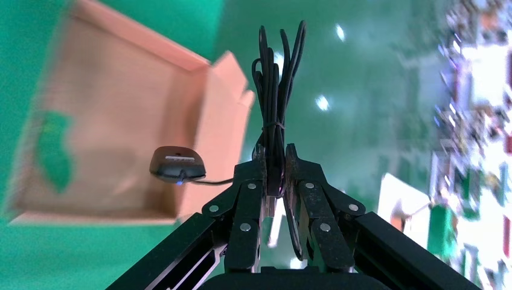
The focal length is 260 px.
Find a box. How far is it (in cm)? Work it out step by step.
Pixel: (139, 96)
Endpoints: (103, 222), (169, 40)
Apparent span = sqrt((169 - 103)**2 + (222 - 40)**2) = 194 px
Real span ~ 24.5 cm
Depth = focal length * real span / apparent span = 260 * 24.5 / 194 = 32.8 cm
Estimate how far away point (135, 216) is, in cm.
34.0
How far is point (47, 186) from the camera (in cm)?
28.8
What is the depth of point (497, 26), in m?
2.547
